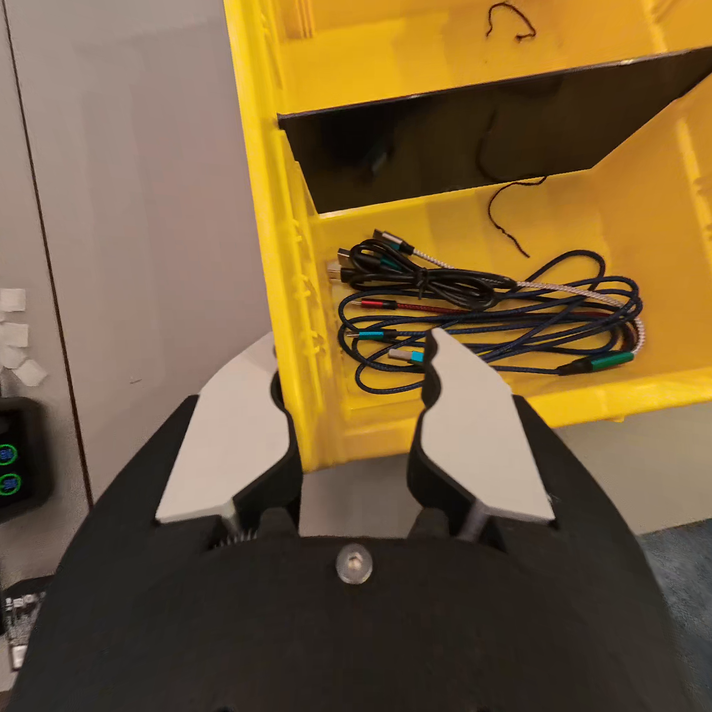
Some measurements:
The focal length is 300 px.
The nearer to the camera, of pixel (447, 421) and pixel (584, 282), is pixel (447, 421).
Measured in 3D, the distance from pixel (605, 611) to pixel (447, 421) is 4.3 centimeters.
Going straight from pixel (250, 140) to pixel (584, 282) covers 19.4 centimeters.
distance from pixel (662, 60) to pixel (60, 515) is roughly 40.3 centimeters
